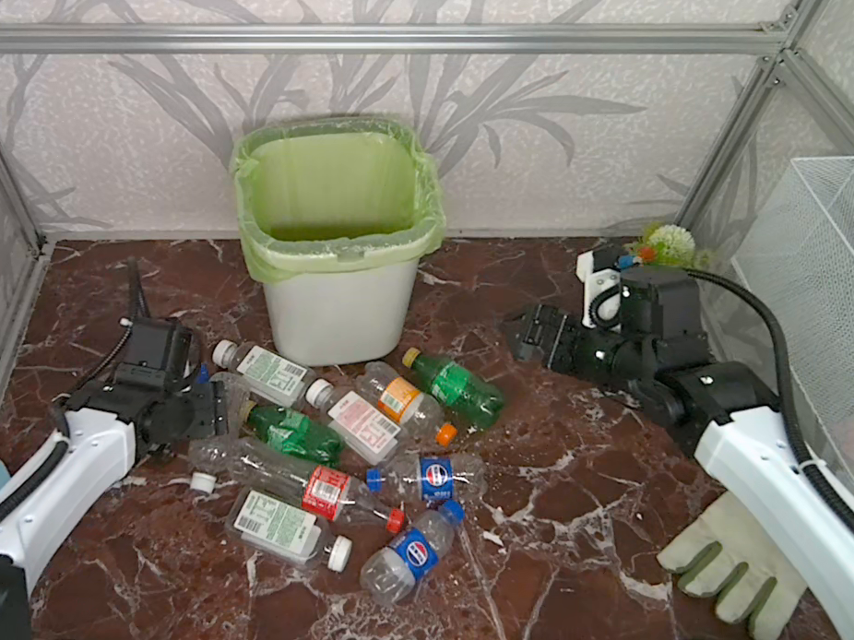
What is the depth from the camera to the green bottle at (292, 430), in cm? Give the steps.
True span ~ 16.0 cm
Edges: (243, 406), (340, 455)
Span in the image = sqrt((340 - 243)**2 + (455 - 406)**2) = 109 px
Focal length ~ 680 px
Distance = focal length * true span / span in the image = 680 * 16.0 / 109 = 99.8 cm
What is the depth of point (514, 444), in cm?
98.2
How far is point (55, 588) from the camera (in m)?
0.850
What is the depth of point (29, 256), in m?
1.280
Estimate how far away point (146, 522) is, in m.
0.904
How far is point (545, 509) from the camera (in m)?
0.919
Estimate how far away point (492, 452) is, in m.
0.969
